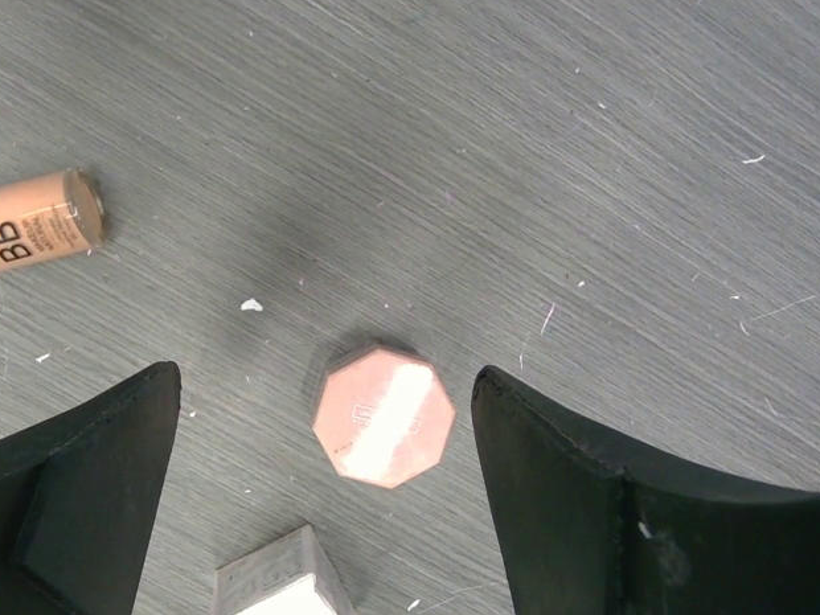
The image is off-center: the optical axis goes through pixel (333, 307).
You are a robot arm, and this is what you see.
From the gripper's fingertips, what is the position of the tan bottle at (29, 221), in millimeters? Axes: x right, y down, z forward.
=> (-125, -54, 92)
